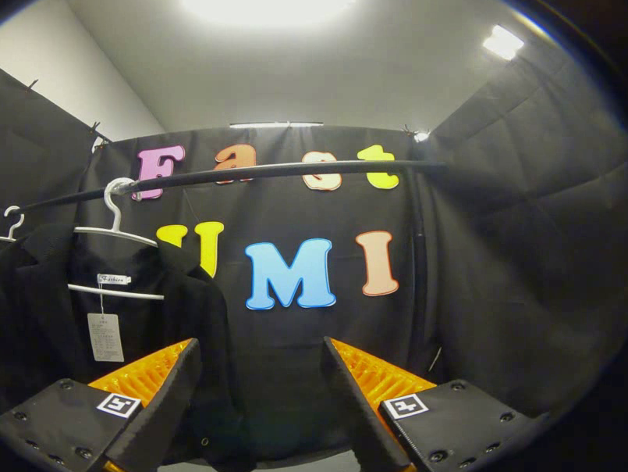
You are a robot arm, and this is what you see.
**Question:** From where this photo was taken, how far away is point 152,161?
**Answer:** about 1.021 meters

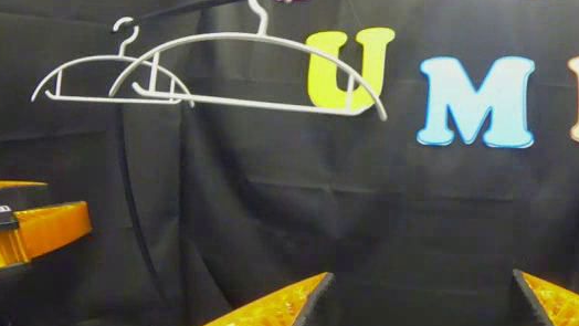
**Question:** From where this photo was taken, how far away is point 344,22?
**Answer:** about 1.076 meters

